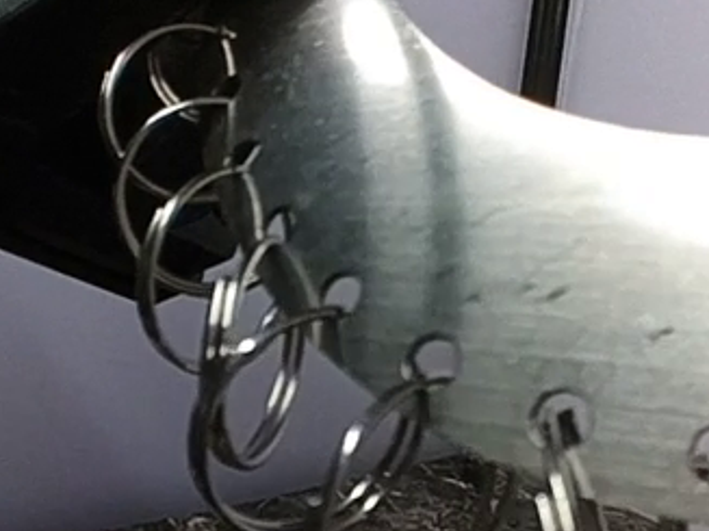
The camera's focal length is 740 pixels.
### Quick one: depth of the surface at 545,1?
Depth: 77.0 cm.

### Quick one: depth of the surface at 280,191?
Depth: 7.1 cm.

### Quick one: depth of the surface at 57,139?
Depth: 9.8 cm.

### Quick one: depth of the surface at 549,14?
Depth: 77.1 cm.

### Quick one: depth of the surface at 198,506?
Depth: 64.1 cm.

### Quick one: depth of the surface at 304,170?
Depth: 7.0 cm.

